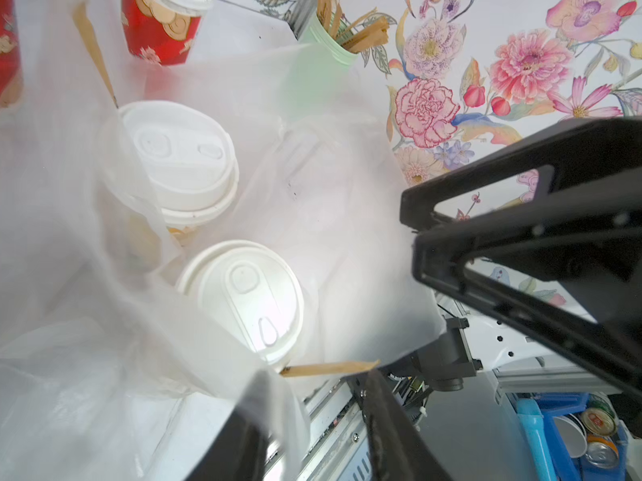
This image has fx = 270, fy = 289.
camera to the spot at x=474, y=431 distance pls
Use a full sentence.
Seen from the camera, the spot at x=474, y=431 lies at a depth of 0.539 m.
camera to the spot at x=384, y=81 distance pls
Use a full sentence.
Seen from the camera, the spot at x=384, y=81 lies at a depth of 0.655 m.
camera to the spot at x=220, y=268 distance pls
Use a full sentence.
Seen from the camera, the spot at x=220, y=268 lies at a depth of 0.151 m.
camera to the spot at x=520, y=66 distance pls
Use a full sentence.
Seen from the camera, the spot at x=520, y=66 lies at a depth of 0.491 m.
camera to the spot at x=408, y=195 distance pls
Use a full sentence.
Seen from the camera, the spot at x=408, y=195 lies at a depth of 0.116 m.
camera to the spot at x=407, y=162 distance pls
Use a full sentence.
Seen from the camera, the spot at x=407, y=162 lies at a depth of 0.673 m.
